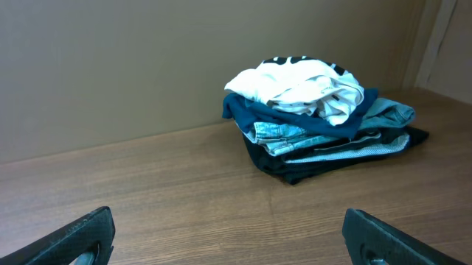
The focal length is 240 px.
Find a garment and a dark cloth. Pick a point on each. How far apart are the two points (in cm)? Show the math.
Garment: pixel (297, 85), depth ≈ 40.5 cm
Dark cloth: pixel (248, 111), depth ≈ 42.3 cm
Difference in the image plane ≈ 9.3 cm
Depth difference = 42.3 - 40.5 = 1.8 cm
Distance = √(difference in the image plane² + depth difference²) = √(9.3² + 1.8²) = 9.5 cm
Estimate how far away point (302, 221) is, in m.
0.317
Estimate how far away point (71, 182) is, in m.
0.495
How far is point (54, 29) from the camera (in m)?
0.489
